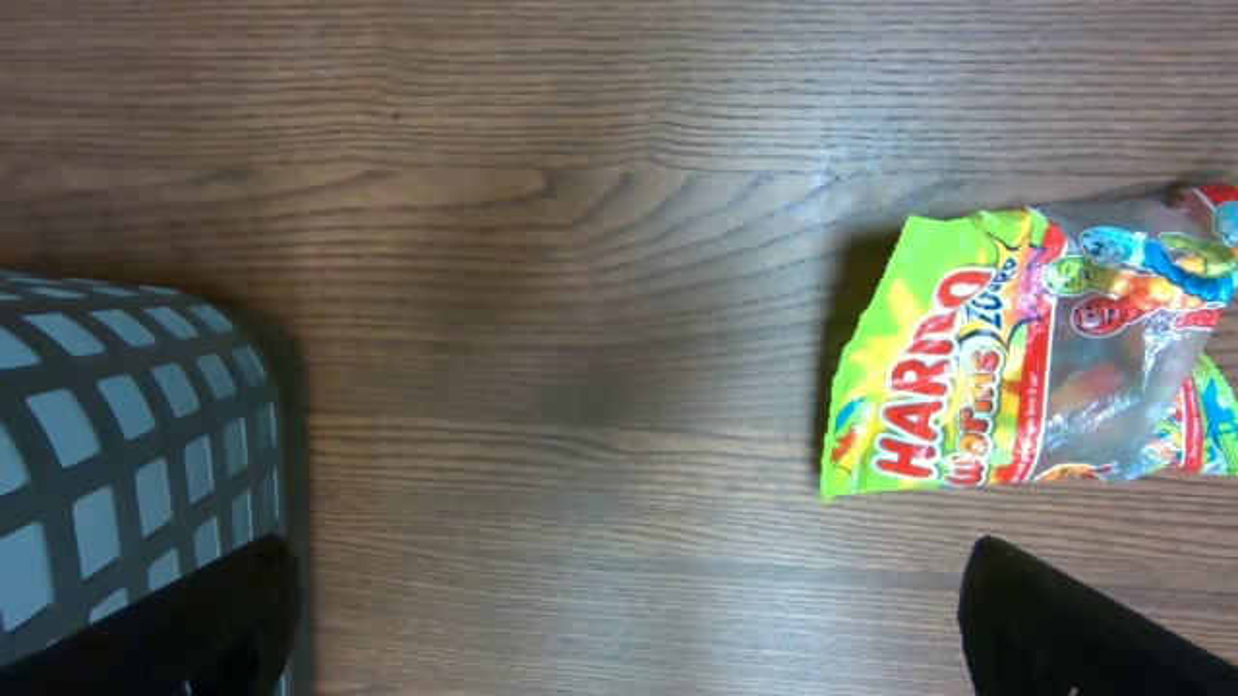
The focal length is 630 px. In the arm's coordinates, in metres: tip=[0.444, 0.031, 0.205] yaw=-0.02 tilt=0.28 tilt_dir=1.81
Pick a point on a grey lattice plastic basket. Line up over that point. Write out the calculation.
Grey lattice plastic basket: pixel (140, 395)
Spot straight below the gripper: (651, 340)
Offset right in the image ≈ -0.160 m
Offset up in the image ≈ -0.002 m
Image right, in the arm's axes = (cos(yaw), sin(yaw)) = (cos(-0.02), sin(-0.02)) = (1.000, -0.020)
Image up, in the arm's axes = (-sin(yaw), cos(yaw)) = (0.020, 1.000)
Move = offset right · image right + offset up · image up = -0.160 · (1.000, -0.020) + (-0.002) · (0.020, 1.000) = (-0.160, 0.001) m
Target = tip + move = (0.444, 0.031) + (-0.160, 0.001) = (0.284, 0.032) m
Distance to move = √((-0.160)² + 0.001²) = 0.160 m
Lined up to begin with (within 0.02 m)? 0.160 ≥ 0.02, so no
